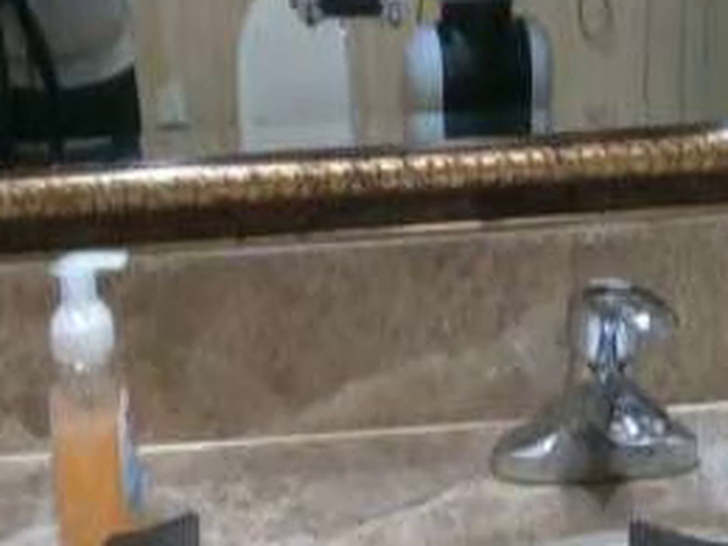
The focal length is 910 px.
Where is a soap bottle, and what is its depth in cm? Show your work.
Location: (88, 407)
Edges: (51, 415), (126, 411)
Span in pixels = √((126 - 51)² + (415 - 411)²) = 75 px
True span ≈ 4.5 cm
Depth = focal length × true span / span in pixels = 910 × 4.5 / 75 = 54.6 cm
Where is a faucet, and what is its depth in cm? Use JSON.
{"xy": [603, 429], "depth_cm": 66.0}
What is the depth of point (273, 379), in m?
0.705
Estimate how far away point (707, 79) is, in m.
2.726
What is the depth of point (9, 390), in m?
0.665
